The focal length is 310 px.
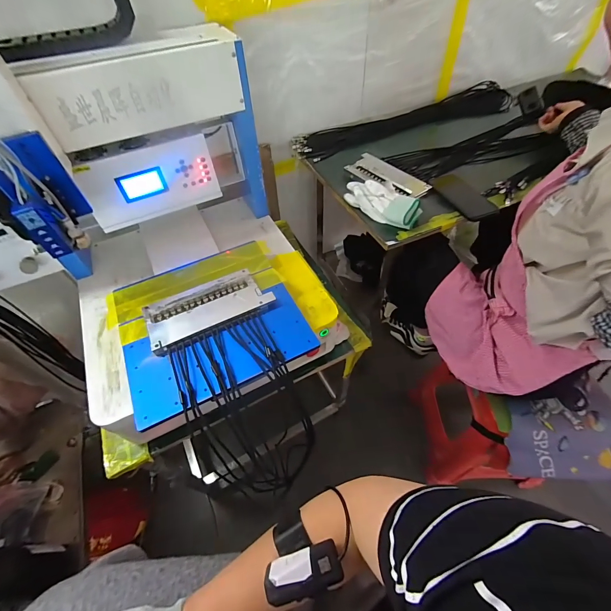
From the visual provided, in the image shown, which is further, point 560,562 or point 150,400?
point 150,400

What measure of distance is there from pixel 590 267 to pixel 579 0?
1.21 metres

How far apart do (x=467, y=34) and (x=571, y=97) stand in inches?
14.05

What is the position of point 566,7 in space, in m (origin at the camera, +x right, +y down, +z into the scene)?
(0.865, -0.989, 1.025)

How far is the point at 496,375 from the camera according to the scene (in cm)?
62.0

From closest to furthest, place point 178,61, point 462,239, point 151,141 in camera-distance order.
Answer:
point 178,61
point 151,141
point 462,239

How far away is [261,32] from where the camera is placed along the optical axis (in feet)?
2.33

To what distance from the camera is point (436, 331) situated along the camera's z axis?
0.71m

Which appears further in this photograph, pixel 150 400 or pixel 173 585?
pixel 150 400

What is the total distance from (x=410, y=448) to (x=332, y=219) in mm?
1188

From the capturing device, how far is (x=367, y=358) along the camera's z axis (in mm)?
1681

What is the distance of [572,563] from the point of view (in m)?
0.19

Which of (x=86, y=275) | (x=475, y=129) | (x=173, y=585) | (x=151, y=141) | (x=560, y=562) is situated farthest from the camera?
(x=475, y=129)

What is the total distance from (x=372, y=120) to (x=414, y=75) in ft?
0.54

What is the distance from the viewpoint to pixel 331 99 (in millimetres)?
888

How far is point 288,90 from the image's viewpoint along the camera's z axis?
0.82 meters

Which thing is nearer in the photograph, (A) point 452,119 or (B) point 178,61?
(B) point 178,61

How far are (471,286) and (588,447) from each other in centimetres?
43.2

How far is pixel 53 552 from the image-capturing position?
25.41 inches

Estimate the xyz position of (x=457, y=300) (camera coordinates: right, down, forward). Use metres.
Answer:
(0.329, -0.010, 0.667)

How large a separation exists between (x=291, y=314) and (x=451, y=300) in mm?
364

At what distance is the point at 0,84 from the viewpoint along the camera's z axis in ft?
1.30

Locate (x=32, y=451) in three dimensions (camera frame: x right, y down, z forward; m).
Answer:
(-0.723, 0.387, 0.818)
